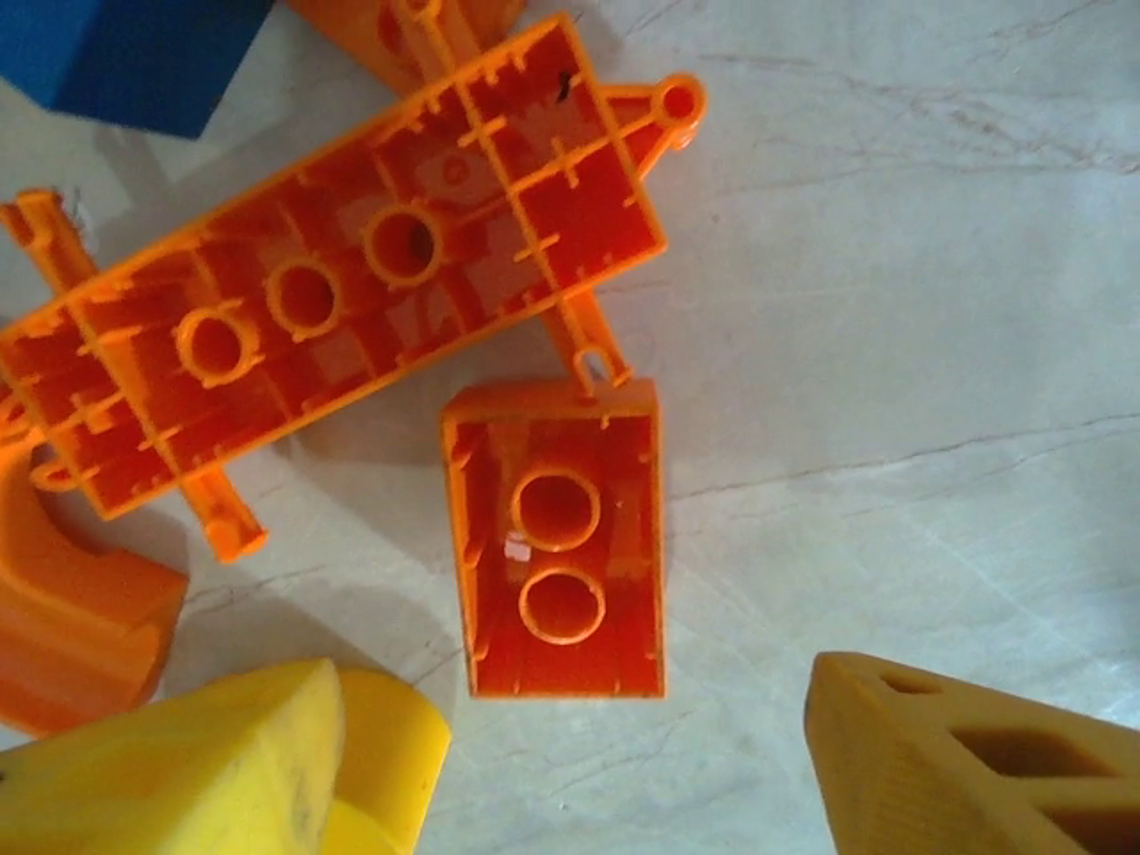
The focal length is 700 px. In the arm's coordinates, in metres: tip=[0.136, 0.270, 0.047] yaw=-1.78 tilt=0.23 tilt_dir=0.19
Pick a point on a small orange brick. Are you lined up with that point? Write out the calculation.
Small orange brick: pixel (556, 561)
Spot straight below the gripper: (582, 622)
Gap right in the picture ≈ -0.004 m
Gap up in the picture ≈ 0.010 m
Picture right, in the arm's axes = (cos(yaw), sin(yaw)) = (cos(-1.78), sin(-1.78)) = (-0.208, -0.978)
Picture up, in the arm's axes = (-sin(yaw), cos(yaw)) = (0.978, -0.208)
Move = gap right × picture right + gap up × picture up = -0.004 × (-0.208, -0.978) + 0.010 × (0.978, -0.208) = (0.011, 0.002) m
Target = tip + move = (0.136, 0.270) + (0.011, 0.002) = (0.147, 0.272) m
Length of the move = √(0.011² + 0.002²) = 0.011 m
Lined up (within 0.02 m)? 0.011 < 0.02, so yes
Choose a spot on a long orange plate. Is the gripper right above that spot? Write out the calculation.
Long orange plate: pixel (341, 285)
Spot straight below the gripper: (582, 622)
Gap right in the picture ≈ -0.033 m
Gap up in the picture ≈ 0.052 m
Picture right, in the arm's axes = (cos(yaw), sin(yaw)) = (cos(-1.78), sin(-1.78)) = (-0.208, -0.978)
Picture up, in the arm's axes = (-sin(yaw), cos(yaw)) = (0.978, -0.208)
Move = gap right × picture right + gap up × picture up = -0.033 × (-0.208, -0.978) + 0.052 × (0.978, -0.208) = (0.058, 0.021) m
Target = tip + move = (0.136, 0.270) + (0.058, 0.021) = (0.194, 0.291) m
Length of the move = √(0.058² + 0.021²) = 0.062 m
Lined up (within 0.02 m)? 0.062 ≥ 0.02, so no
